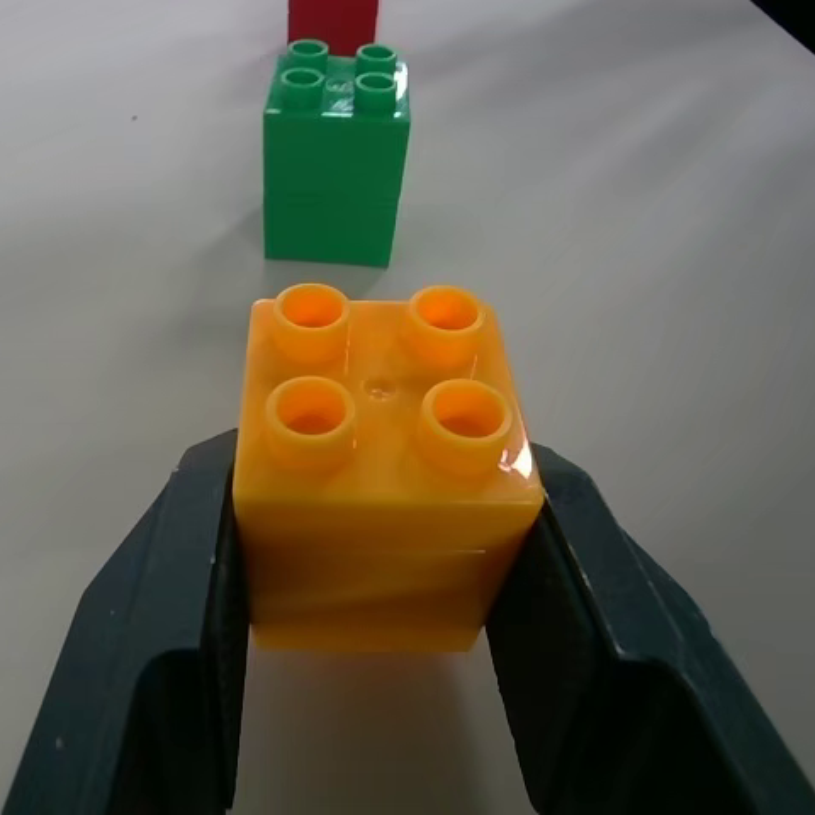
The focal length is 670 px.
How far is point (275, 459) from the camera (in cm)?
7.2
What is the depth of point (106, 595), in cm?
6.3
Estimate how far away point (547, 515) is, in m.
0.072
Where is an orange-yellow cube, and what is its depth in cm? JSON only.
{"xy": [387, 491], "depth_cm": 6.9}
